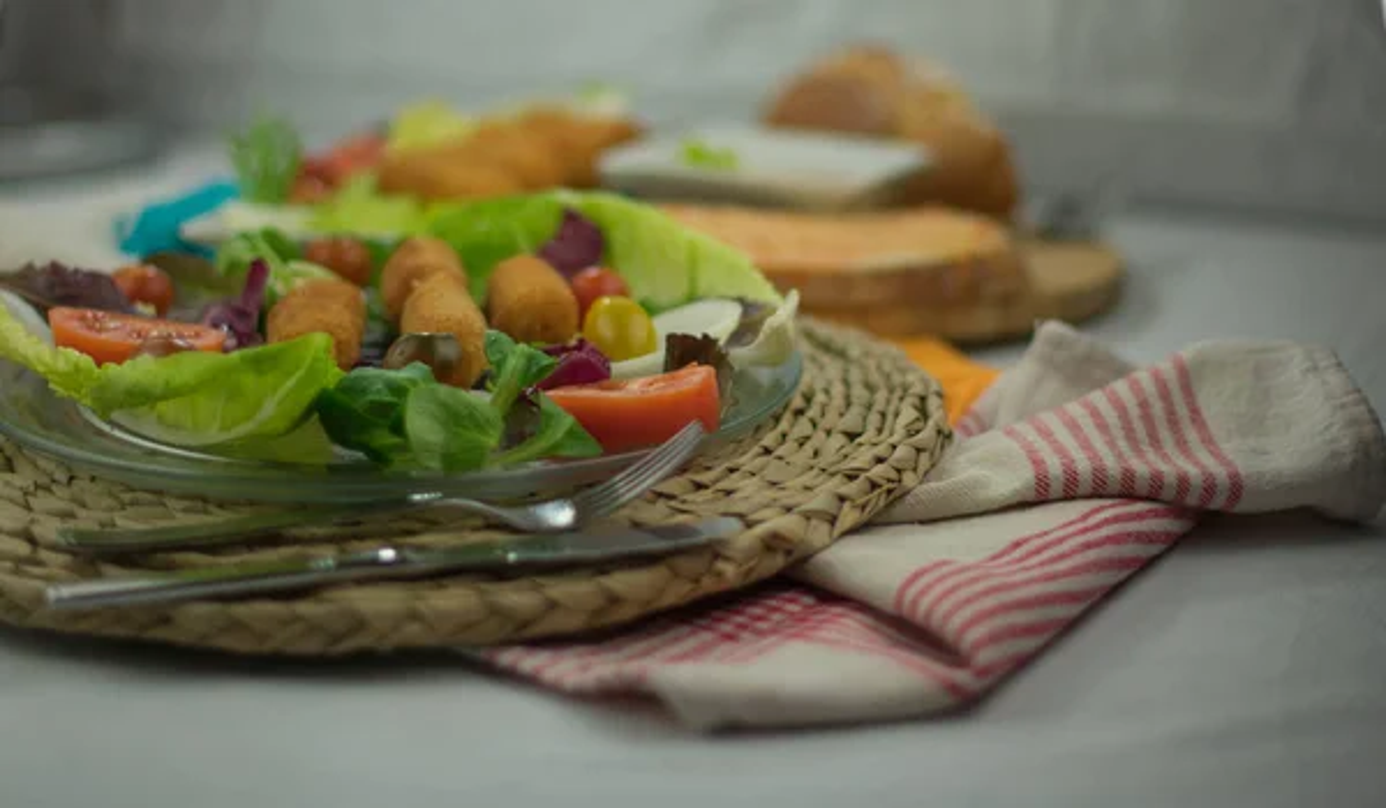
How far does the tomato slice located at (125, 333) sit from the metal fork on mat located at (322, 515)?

Estimated: 12.6 cm.

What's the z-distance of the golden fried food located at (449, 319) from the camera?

Approximately 85.4 cm.

